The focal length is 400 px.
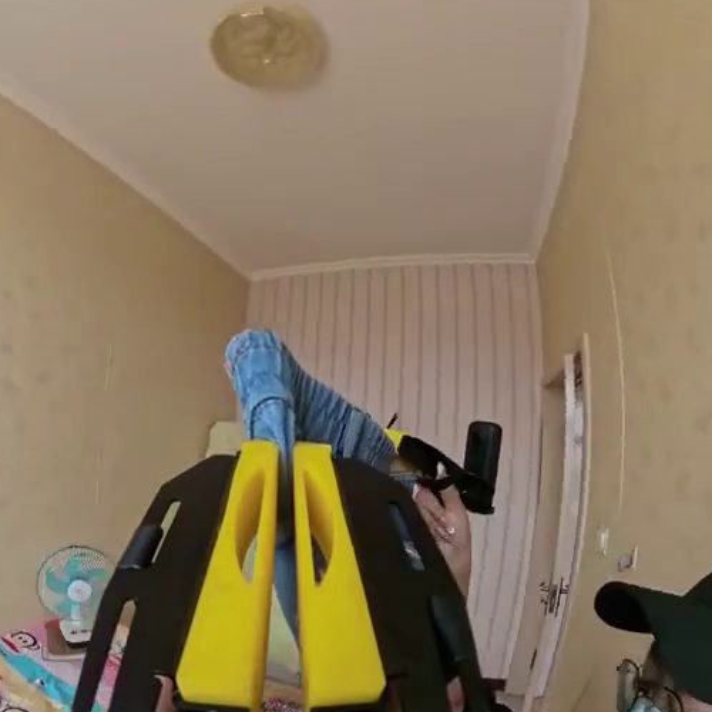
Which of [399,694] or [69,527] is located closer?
[399,694]

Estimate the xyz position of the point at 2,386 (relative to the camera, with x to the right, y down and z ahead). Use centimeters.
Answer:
(-146.8, 4.4, 127.0)

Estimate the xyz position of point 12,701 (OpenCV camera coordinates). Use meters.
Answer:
(-1.169, 1.122, 0.672)

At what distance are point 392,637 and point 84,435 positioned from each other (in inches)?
81.05

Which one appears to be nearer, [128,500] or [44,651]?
[44,651]

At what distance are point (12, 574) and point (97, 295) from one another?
55.57 inches

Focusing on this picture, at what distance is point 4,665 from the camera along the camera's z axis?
821mm

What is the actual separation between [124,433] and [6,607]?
3.497ft

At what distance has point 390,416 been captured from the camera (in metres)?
2.589

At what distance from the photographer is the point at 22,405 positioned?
1346 millimetres

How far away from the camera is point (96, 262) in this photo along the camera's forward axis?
1.782 metres

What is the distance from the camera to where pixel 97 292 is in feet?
5.846

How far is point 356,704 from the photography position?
1.95 inches

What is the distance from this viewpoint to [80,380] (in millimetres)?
1643

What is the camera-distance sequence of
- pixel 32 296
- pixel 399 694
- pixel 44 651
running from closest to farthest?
pixel 399 694 < pixel 44 651 < pixel 32 296

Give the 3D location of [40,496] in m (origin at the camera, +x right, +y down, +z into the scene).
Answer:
(-1.405, 0.562, 1.351)

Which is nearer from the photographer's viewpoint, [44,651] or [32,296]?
[44,651]

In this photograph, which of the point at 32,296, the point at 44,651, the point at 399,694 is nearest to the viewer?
the point at 399,694

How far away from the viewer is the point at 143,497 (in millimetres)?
1897

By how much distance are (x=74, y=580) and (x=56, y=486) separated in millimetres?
457

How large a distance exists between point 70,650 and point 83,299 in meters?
1.655

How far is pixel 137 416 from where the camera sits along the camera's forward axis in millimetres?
1942

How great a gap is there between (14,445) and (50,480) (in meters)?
0.248
